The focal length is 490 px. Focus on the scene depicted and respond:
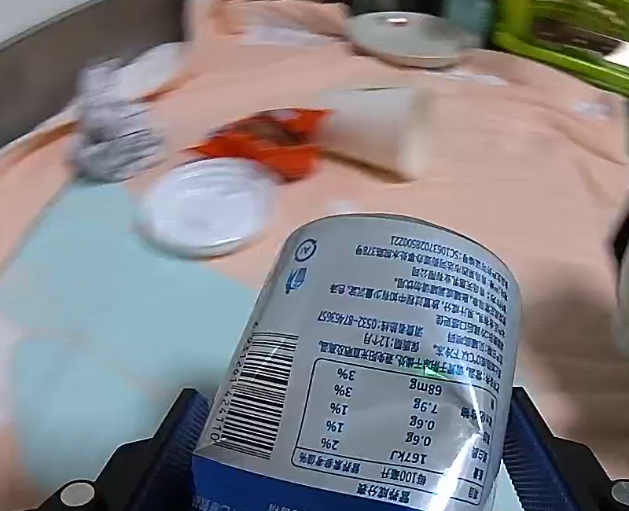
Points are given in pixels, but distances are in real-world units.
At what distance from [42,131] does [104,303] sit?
0.192 metres

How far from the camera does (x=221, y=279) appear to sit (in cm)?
29.5

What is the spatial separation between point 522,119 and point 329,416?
0.489 metres

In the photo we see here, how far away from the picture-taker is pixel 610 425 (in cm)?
21.8

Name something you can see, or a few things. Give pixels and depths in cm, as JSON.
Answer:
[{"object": "tipped paper cup", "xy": [389, 127], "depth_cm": 34.6}, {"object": "peach cloth", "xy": [507, 155], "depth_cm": 42.4}, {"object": "round dish", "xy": [409, 37], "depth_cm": 64.7}, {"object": "green rack", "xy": [609, 37], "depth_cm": 49.8}, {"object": "white lid", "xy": [204, 214], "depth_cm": 33.1}, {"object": "orange wrapper", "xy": [271, 139], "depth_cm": 34.7}]

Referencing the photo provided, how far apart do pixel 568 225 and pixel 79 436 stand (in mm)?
368

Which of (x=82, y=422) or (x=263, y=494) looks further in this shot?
(x=82, y=422)

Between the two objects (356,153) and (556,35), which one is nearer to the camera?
(356,153)

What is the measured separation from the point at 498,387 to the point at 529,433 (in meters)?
0.013

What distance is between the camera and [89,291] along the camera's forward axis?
282 millimetres

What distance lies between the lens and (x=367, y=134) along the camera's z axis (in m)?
0.358

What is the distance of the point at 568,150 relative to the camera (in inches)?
17.24

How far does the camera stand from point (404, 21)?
0.679 m

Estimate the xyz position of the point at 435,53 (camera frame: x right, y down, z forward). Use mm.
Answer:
(160, -276, 607)

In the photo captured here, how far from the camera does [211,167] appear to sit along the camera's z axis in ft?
1.161

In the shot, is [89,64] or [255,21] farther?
[255,21]

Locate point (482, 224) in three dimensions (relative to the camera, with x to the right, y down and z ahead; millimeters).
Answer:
(124, -24, 345)

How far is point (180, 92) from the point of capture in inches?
19.29
